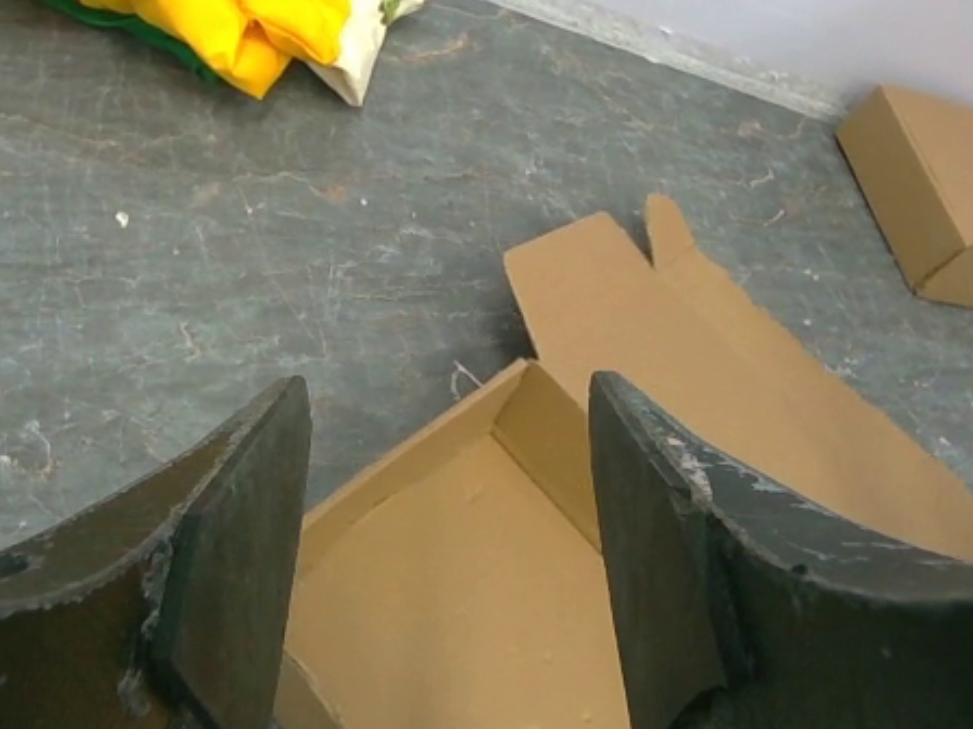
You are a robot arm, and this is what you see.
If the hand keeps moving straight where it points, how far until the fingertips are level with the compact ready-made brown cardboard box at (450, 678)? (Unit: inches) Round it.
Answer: It's 1 in.
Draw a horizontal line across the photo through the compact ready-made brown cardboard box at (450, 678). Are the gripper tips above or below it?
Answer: In the photo, the gripper tips are above the compact ready-made brown cardboard box at (450, 678).
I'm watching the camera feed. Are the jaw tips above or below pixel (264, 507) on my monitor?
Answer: In the frame, the jaw tips are above pixel (264, 507).
